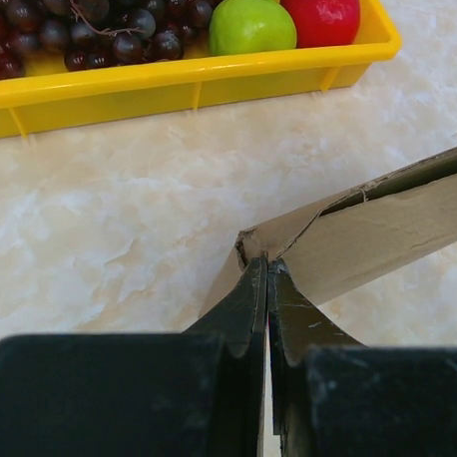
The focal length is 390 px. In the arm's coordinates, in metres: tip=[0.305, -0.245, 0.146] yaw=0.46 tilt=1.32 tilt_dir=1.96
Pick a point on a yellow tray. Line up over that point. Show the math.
Yellow tray: pixel (55, 98)
Going straight down, the gripper lands at: (216, 326)
Gap right in the image ≈ -0.116 m
Gap up in the image ≈ 0.121 m
Image right, in the arm's axes = (cos(yaw), sin(yaw)) = (cos(0.46), sin(0.46)) = (0.896, 0.444)
Image up, in the arm's axes = (-sin(yaw), cos(yaw)) = (-0.444, 0.896)
Move = gap right × image right + gap up × image up = -0.116 × (0.896, 0.444) + 0.121 × (-0.444, 0.896) = (-0.158, 0.057) m
Target = tip + move = (0.305, -0.245) + (-0.158, 0.057) = (0.147, -0.188) m
Length of the move = √((-0.158)² + 0.057²) = 0.168 m
Lined up to begin with (within 0.02 m)? 0.168 ≥ 0.02, so no
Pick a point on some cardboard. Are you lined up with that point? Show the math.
Cardboard: pixel (341, 241)
Going straight down, the gripper lands at: (216, 326)
Gap right in the image ≈ 0.033 m
Gap up in the image ≈ 0.015 m
Image right, in the arm's axes = (cos(yaw), sin(yaw)) = (cos(0.46), sin(0.46)) = (0.896, 0.444)
Image up, in the arm's axes = (-sin(yaw), cos(yaw)) = (-0.444, 0.896)
Move = gap right × image right + gap up × image up = 0.033 × (0.896, 0.444) + 0.015 × (-0.444, 0.896) = (0.023, 0.028) m
Target = tip + move = (0.305, -0.245) + (0.023, 0.028) = (0.328, -0.217) m
Length of the move = √(0.023² + 0.028²) = 0.036 m
Lined up (within 0.02 m)? 0.036 ≥ 0.02, so no
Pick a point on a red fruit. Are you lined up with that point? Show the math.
Red fruit: pixel (323, 5)
Going straight down, the gripper lands at: (216, 326)
Gap right in the image ≈ 0.063 m
Gap up in the image ≈ 0.251 m
Image right, in the arm's axes = (cos(yaw), sin(yaw)) = (cos(0.46), sin(0.46)) = (0.896, 0.444)
Image up, in the arm's axes = (-sin(yaw), cos(yaw)) = (-0.444, 0.896)
Move = gap right × image right + gap up × image up = 0.063 × (0.896, 0.444) + 0.251 × (-0.444, 0.896) = (-0.055, 0.253) m
Target = tip + move = (0.305, -0.245) + (-0.055, 0.253) = (0.250, 0.008) m
Length of the move = √((-0.055)² + 0.253²) = 0.259 m
Lined up (within 0.02 m)? 0.259 ≥ 0.02, so no
